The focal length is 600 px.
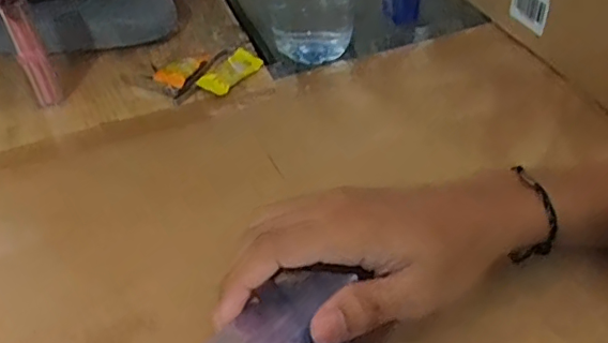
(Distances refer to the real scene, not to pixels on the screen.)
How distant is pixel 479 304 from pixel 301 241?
0.100 meters

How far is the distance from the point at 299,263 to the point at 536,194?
12.9cm

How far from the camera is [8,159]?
40.8 centimetres

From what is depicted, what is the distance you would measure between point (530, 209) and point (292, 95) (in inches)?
8.25

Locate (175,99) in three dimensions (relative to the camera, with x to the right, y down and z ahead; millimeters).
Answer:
(-96, -54, 444)

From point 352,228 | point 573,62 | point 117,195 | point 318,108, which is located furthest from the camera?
point 573,62

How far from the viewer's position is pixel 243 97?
0.449m

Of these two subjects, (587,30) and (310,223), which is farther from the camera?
(587,30)

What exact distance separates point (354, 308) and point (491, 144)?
0.200 metres

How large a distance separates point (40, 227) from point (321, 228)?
0.623 feet

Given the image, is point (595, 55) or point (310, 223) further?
point (595, 55)

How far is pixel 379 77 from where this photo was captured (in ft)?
1.530

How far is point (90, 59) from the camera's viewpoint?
49.3cm

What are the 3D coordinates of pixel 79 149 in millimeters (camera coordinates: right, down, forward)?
(-156, -15, 414)

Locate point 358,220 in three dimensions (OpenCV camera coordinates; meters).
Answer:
(0.026, 0.023, 0.286)

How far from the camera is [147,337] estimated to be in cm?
30.3

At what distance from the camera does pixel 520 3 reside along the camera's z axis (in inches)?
18.57

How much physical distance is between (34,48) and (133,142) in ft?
0.311

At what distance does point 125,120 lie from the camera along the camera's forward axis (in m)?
0.431

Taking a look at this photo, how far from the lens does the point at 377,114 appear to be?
1.414 feet

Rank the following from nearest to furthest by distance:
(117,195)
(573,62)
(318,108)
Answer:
(117,195)
(318,108)
(573,62)

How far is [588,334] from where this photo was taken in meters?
0.299
